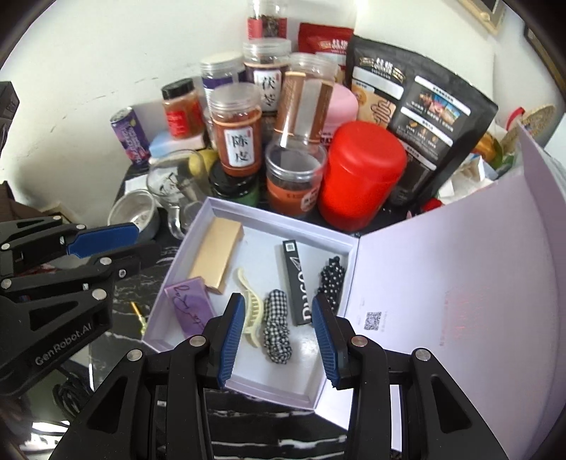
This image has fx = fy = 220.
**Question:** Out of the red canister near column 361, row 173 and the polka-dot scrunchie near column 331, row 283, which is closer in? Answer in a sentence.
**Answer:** Weighing the red canister near column 361, row 173 against the polka-dot scrunchie near column 331, row 283 for camera distance, the nearer is the red canister.

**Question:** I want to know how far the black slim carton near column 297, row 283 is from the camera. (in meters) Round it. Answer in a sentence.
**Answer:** From the lens, the black slim carton near column 297, row 283 is about 0.28 m away.

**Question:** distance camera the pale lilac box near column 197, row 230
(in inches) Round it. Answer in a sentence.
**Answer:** The pale lilac box near column 197, row 230 has a depth from the camera of 12 in.

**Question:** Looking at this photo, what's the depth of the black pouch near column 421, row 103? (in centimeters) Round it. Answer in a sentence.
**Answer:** In camera coordinates, the black pouch near column 421, row 103 has a depth of 20 cm.

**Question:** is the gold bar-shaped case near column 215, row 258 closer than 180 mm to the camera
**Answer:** Nope.

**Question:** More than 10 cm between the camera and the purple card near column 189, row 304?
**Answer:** Yep.

